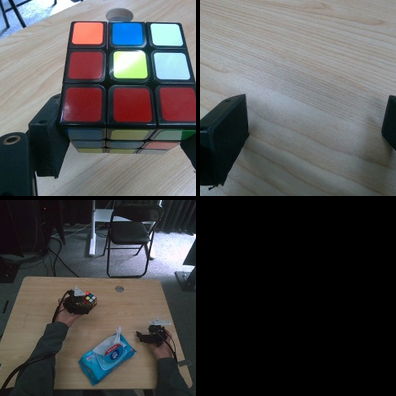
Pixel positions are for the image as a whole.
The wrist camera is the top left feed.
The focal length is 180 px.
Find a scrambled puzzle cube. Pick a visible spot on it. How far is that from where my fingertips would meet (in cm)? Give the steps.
Where the fingertips would meet: pixel (121, 111), depth ≈ 11.4 cm
Scrambled puzzle cube: pixel (130, 78), depth ≈ 8.0 cm
Forward = object depth − fingertip depth = 8.0 − 11.4 = -3.4 cm
Right of the fingertips ≈ 0.1 cm
Down from the fingertips ≈ -1.7 cm
Straight-line distance = √(forward² + right² + down²) = √((-3.4)² + 0.1² + (-1.7)²) = 3.8 cm
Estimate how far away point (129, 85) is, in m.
0.079
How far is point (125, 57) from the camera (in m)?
0.085
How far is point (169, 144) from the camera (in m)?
0.092
